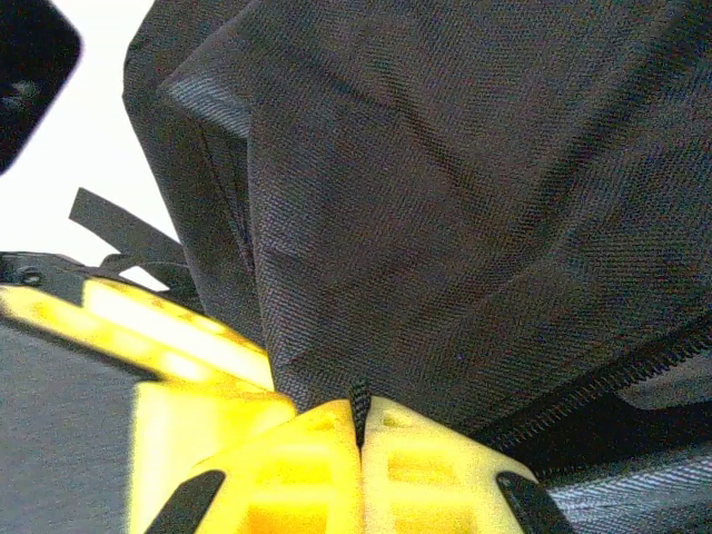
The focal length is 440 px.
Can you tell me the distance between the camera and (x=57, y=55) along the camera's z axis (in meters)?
0.110

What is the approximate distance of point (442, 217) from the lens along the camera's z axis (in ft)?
0.460

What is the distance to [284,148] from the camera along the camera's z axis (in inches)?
5.70

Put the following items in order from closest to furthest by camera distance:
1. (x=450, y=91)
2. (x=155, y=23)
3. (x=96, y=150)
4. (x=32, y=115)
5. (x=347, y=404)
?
1. (x=347, y=404)
2. (x=32, y=115)
3. (x=450, y=91)
4. (x=155, y=23)
5. (x=96, y=150)

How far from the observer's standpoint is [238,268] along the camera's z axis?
174 millimetres

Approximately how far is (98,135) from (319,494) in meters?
0.335

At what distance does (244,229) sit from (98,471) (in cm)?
11.2

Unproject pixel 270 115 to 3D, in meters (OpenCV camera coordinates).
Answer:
(-0.028, -0.051, 0.148)

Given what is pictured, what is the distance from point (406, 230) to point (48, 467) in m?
0.107

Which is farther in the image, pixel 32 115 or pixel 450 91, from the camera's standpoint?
pixel 450 91

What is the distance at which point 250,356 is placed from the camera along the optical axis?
0.131 m

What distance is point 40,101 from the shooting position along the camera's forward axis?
0.115 m

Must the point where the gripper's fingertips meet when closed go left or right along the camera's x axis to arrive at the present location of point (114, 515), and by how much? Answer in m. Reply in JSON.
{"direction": "left", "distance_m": 0.039}

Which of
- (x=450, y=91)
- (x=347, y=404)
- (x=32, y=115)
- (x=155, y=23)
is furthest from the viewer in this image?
(x=155, y=23)

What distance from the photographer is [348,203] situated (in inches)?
5.66

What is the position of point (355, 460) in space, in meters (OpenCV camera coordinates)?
(0.000, 0.030, 0.067)

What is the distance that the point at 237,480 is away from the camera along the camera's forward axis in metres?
0.061

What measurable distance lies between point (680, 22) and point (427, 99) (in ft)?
0.225

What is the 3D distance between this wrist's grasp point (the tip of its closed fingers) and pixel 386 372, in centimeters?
3.7

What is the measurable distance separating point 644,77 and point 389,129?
0.241 feet

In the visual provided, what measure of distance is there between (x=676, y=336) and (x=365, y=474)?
8.8cm

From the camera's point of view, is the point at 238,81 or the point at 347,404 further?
the point at 238,81

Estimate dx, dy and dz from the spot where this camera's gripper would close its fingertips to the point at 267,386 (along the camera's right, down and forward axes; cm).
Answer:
(-2.7, 0.2, 3.4)

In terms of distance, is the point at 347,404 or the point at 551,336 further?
the point at 551,336

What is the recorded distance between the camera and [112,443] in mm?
68

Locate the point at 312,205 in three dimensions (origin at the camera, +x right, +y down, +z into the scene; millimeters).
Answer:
(-13, -20, 142)

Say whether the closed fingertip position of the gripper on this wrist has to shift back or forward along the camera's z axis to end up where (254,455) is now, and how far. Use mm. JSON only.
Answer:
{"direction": "back", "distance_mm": 26}
